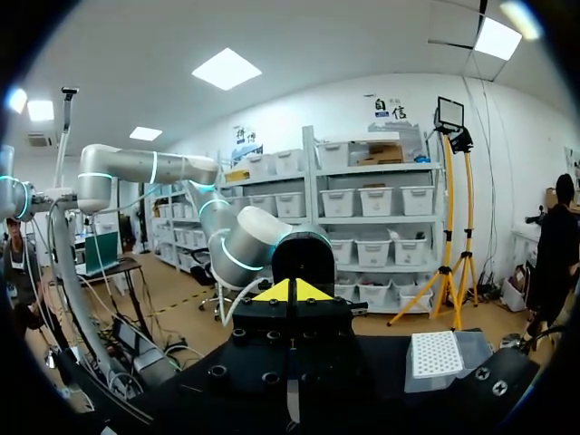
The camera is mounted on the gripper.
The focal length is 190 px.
point <312, 187> or point <172, 269> farther away: Point <172, 269>.
relative depth point <289, 198> wrt point <307, 275>: 5.2 ft.
point <260, 179> observed depth: 6.2 ft.
camera range to point <367, 177>: 6.0 ft.
point <397, 72> range from camera: 5.2 ft.
real distance point <289, 198> to point <307, 275>: 5.2 ft.
